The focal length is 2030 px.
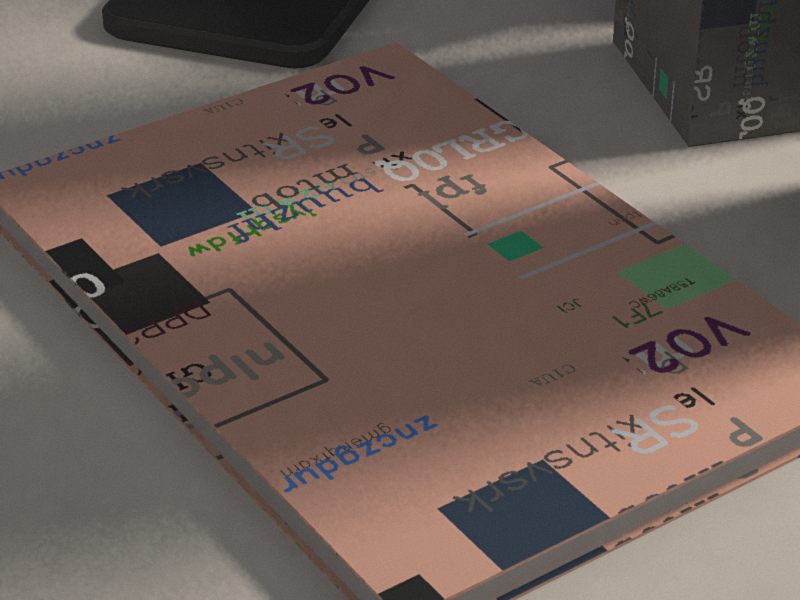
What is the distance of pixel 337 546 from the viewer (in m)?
0.446

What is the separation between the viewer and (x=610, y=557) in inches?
18.06

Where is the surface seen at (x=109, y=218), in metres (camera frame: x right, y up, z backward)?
(-0.079, 0.022, -0.551)

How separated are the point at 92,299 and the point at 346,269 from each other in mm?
66

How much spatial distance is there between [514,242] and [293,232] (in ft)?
0.195

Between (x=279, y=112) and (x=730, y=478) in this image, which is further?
(x=279, y=112)

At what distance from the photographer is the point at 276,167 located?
0.573 meters

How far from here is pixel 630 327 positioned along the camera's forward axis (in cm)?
51.1

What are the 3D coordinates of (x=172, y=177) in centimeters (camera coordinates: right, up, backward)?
(-6.4, 3.4, -56.8)

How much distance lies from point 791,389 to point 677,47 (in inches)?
5.69

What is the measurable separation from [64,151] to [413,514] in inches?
7.23

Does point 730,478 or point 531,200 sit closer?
point 730,478

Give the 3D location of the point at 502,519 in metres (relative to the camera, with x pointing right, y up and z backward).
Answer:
(0.023, -0.049, -0.453)

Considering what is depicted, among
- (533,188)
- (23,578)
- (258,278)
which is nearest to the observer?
(23,578)

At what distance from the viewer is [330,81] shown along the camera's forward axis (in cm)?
61.3

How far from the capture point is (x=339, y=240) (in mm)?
543

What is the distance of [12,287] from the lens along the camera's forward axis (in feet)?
1.784

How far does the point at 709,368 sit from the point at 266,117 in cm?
16.6

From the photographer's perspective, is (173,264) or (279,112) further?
(279,112)

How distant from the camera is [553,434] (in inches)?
18.78

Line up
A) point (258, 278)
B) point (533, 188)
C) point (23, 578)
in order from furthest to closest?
point (533, 188)
point (258, 278)
point (23, 578)

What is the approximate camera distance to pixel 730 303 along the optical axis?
520 mm

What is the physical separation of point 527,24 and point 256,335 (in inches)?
7.92
